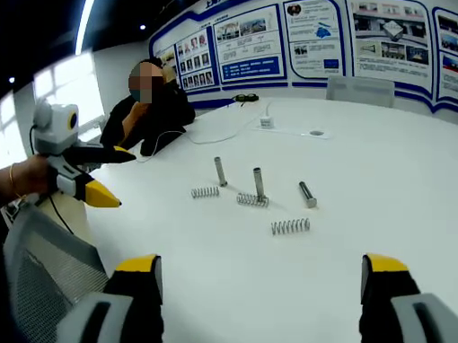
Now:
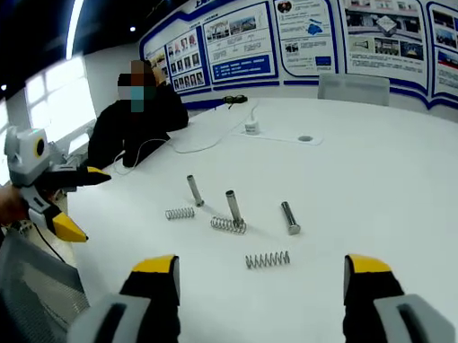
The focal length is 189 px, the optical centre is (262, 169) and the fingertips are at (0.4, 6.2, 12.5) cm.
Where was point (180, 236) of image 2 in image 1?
[205, 213]
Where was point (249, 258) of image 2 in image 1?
[274, 224]
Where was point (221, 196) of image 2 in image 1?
[246, 175]
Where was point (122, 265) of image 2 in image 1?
[145, 241]
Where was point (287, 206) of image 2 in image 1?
[304, 185]
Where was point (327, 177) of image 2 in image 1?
[338, 165]
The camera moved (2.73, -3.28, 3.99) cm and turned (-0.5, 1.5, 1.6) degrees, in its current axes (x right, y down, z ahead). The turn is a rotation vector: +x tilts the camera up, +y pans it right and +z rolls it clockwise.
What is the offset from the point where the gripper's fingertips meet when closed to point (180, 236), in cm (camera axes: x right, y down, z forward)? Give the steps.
In image 1: (205, 213)
Lens distortion: too large to triangulate
Depth by eye ≈ 25.6 cm
Right of the camera ≈ -12.6 cm
Down from the camera ≈ 10.3 cm
From the fingertips = (right, down, depth) - fingertips = (-12.6, 10.3, 25.6) - (0.4, 6.2, 12.5) = (-13.0, 4.1, 13.1) cm
If I closed now, would that point be between the fingertips? no
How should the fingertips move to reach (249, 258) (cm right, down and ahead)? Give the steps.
In image 1: (274, 224)
Lens distortion: too large to triangulate
Depth by eye ≈ 21.4 cm
Right of the camera ≈ -1.7 cm
Down from the camera ≈ 11.0 cm
From the fingertips = (right, down, depth) - fingertips = (-1.7, 11.0, 21.4) - (0.4, 6.2, 12.5) = (-2.1, 4.8, 8.9) cm
If I closed now, would that point be between the fingertips? no
